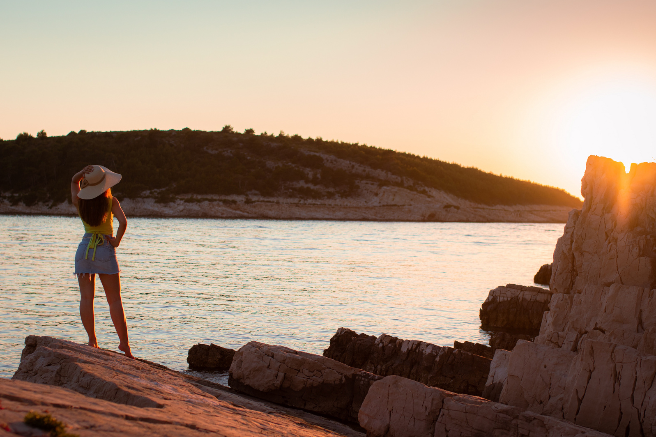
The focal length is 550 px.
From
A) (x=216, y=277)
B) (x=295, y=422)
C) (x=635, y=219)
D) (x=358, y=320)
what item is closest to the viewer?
(x=295, y=422)

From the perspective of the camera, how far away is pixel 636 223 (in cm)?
769

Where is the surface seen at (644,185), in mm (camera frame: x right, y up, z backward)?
(4439, 463, -7737)

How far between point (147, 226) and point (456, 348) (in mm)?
50685

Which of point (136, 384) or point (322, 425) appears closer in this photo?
point (136, 384)

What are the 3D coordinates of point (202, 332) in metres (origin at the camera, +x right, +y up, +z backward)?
(-3.02, -2.73, -13.23)

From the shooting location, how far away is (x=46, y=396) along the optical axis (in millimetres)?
4072

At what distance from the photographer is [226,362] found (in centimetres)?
1008

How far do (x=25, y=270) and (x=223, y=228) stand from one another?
3543 centimetres

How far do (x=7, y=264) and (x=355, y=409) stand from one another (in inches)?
847

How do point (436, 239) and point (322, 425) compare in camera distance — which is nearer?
point (322, 425)

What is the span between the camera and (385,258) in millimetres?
33765

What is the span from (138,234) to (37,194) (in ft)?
135

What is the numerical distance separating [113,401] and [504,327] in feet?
40.1

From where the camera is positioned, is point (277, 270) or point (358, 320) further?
point (277, 270)

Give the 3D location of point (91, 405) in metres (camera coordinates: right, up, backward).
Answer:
(-1.76, -1.40, -4.11)

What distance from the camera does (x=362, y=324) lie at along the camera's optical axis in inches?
587

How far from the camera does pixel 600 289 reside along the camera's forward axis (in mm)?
7598

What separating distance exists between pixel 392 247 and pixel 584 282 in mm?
33298

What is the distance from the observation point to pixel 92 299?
6.96 meters

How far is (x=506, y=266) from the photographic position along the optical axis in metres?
31.7

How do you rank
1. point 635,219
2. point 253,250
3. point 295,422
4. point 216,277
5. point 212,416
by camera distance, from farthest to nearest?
point 253,250 > point 216,277 > point 635,219 > point 295,422 > point 212,416

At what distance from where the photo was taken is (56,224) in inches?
2126
